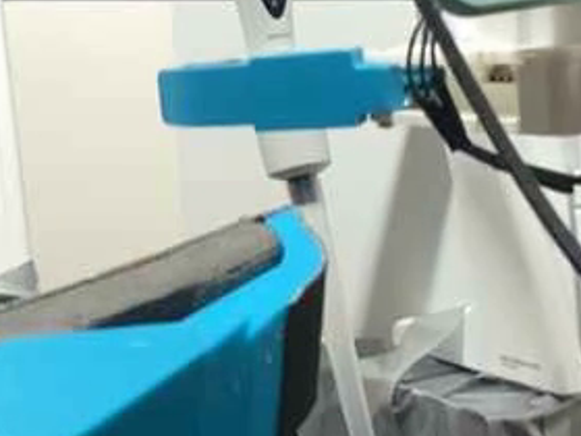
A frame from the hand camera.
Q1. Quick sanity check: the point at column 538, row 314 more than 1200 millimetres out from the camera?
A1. Nope.

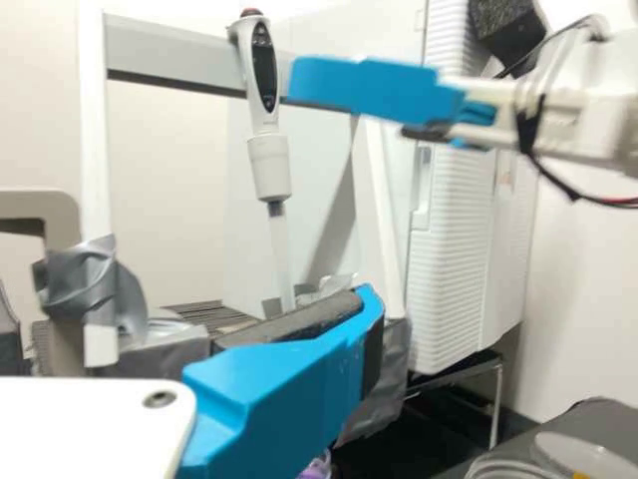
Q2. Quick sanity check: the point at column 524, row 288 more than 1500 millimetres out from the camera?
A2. Nope.

